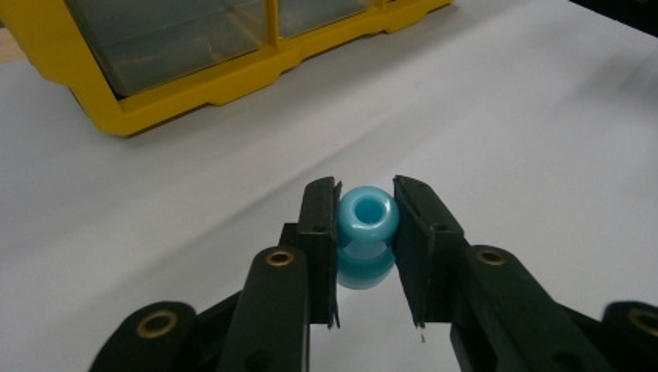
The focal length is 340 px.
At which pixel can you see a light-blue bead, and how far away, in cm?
(368, 217), 9.6 cm

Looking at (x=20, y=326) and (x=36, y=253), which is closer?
(x=20, y=326)

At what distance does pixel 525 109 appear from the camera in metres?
0.282

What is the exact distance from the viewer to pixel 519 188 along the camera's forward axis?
229 millimetres

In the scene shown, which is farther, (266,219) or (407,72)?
(407,72)

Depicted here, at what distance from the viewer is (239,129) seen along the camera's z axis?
237 millimetres

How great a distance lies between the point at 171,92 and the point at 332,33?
0.144m

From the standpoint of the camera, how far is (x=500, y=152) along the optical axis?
24.8 centimetres

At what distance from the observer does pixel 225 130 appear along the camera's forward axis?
9.24 inches

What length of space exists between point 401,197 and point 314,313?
39mm

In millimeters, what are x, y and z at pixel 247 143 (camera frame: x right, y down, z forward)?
(-55, -29, 230)

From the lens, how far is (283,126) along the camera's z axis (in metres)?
0.243

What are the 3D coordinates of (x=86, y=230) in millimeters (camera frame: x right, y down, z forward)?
(-131, 24, 181)

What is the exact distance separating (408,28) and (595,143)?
7.86 inches

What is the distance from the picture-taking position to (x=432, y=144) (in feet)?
0.808

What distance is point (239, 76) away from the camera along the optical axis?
0.241m

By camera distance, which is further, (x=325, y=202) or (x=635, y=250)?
(x=635, y=250)

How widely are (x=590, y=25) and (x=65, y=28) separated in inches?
19.69
